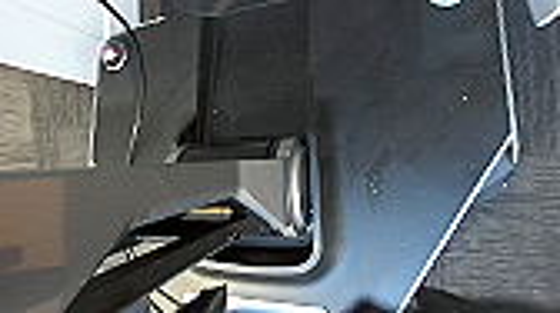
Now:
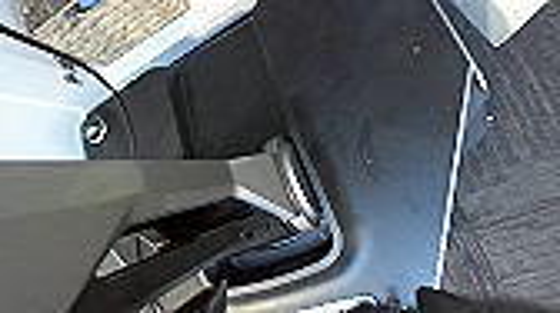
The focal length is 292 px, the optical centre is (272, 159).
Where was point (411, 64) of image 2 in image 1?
[452, 111]
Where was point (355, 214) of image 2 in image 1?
[340, 234]
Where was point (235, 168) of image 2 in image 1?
[244, 170]
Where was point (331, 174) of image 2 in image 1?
[333, 189]
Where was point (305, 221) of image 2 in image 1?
[292, 230]
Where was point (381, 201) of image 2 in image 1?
[370, 231]
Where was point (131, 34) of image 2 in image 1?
out of view
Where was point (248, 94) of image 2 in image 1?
[278, 76]
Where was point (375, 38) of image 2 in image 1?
[427, 68]
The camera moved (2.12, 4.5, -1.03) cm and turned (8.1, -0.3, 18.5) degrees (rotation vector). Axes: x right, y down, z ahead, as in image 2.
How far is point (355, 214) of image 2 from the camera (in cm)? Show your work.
Match in image 1: (340, 234)
Lens distortion: small
With the camera's turn undone = (340, 234) rotated by (-8.1, 0.3, -18.5) degrees = (372, 252)
Shift in y = 252 - 214 = 38 px
Pixels from centre = 252 - 159 = 93 px
Depth = (focal length * move down - pixels from centre * move ahead) / shift = (292 * 4.5 - 93 * (-1.03)) / 38 = (1314 - (-95.79)) / 38 = 1409.79 / 38 = 37.1 cm
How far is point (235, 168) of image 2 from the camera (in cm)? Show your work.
Match in image 1: (244, 170)
Lens distortion: small
With the camera's turn undone = (244, 170) rotated by (-8.1, 0.3, -18.5) degrees = (257, 219)
Shift in y = 219 - 168 = 51 px
Pixels from centre = 219 - 159 = 60 px
Depth = (focal length * move down - pixels from centre * move ahead) / shift = (292 * 4.5 - 60 * (-1.03)) / 51 = (1314 - (-61.8)) / 51 = 1375.8 / 51 = 27.0 cm
